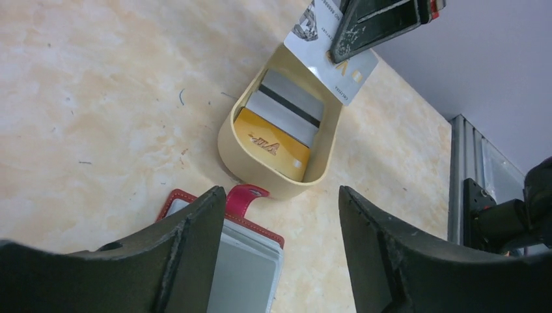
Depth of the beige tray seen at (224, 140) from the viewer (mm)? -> 240 mm
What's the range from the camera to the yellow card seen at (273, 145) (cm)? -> 28.4 cm
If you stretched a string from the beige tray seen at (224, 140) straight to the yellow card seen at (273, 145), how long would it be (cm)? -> 6.0 cm
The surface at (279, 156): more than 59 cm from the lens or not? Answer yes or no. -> no
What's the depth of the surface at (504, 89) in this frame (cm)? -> 57.2 cm
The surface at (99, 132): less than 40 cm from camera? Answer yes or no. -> yes
